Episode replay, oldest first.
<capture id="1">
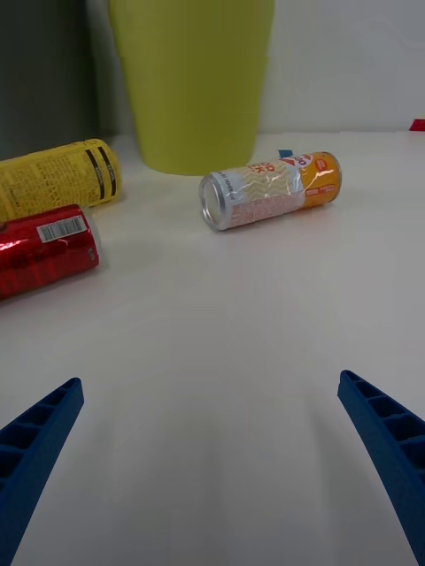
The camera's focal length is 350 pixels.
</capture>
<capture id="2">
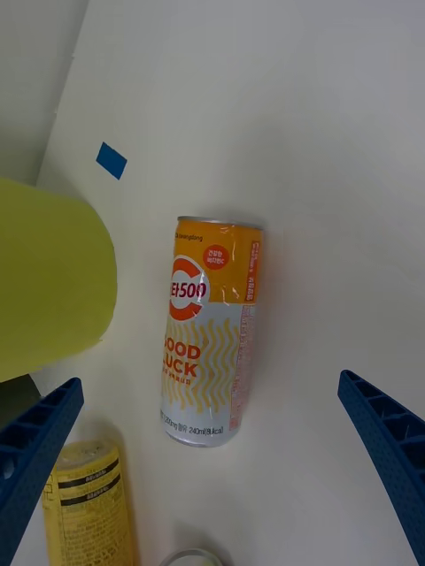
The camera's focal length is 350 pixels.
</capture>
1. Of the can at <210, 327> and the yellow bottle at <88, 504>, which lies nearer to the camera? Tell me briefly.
That would be the can.
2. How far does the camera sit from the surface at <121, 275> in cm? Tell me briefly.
Its depth is about 29.7 centimetres.
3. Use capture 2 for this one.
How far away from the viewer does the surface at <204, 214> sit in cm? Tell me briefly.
The surface at <204, 214> sits about 24.6 centimetres away.
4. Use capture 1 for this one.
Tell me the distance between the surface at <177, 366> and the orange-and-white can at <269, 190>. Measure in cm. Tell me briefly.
18.3 centimetres
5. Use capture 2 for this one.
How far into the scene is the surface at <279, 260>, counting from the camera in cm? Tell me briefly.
Its depth is about 21.6 centimetres.
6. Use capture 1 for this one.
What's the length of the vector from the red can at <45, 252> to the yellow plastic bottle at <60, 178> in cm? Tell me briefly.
Around 10.9 centimetres.
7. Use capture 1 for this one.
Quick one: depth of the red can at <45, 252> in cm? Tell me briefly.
Looks like 24.7 centimetres.
